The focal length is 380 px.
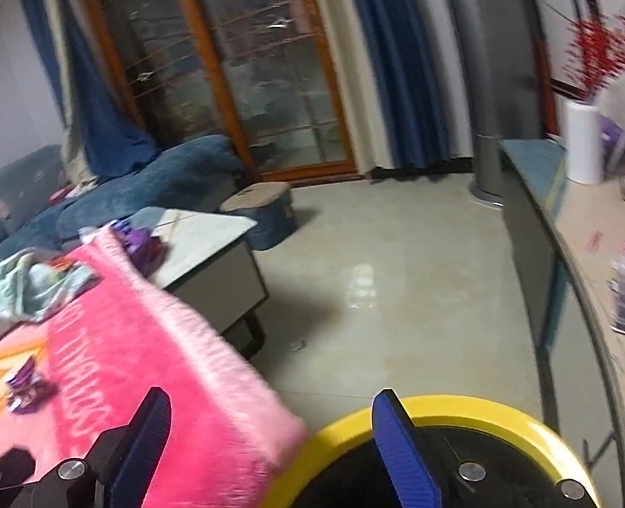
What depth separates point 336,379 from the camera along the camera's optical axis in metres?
0.993

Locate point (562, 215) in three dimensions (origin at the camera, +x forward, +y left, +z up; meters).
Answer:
(0.639, -0.511, 0.094)

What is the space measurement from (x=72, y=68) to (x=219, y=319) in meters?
2.365

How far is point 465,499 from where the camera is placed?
0.209 ft

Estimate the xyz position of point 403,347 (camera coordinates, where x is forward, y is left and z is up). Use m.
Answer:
(1.041, -0.269, -0.264)

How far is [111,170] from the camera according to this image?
88.60 inches

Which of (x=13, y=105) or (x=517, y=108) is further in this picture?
(x=13, y=105)

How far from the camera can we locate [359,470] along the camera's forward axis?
0.295 m

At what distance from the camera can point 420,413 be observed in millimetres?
285

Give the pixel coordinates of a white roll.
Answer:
(583, 144)

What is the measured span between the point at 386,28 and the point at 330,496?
191.7 cm

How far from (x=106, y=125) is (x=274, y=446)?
2.761 metres

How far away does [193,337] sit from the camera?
1.181ft

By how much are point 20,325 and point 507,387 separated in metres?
1.097

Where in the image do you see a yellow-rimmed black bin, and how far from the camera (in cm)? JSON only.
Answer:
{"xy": [450, 421], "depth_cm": 27.7}

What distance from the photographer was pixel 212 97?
241.8 centimetres

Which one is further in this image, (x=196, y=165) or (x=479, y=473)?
(x=196, y=165)

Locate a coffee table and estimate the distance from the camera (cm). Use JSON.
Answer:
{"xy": [208, 243], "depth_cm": 94.1}

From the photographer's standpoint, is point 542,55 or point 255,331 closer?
point 255,331

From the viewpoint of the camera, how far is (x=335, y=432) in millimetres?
286
